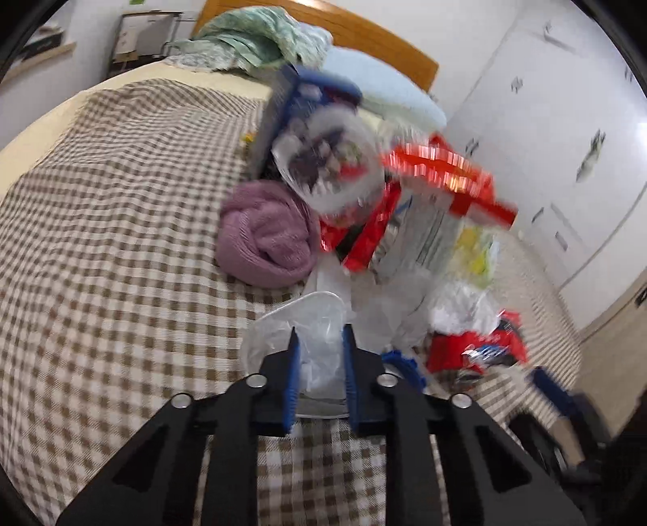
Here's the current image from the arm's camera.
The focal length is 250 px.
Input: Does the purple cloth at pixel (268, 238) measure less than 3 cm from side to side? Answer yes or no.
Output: no
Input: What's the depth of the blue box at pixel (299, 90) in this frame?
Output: The camera is 14.7 cm from the blue box at pixel (299, 90).
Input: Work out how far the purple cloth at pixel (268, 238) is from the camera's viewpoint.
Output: Somewhere near 15.0 cm.
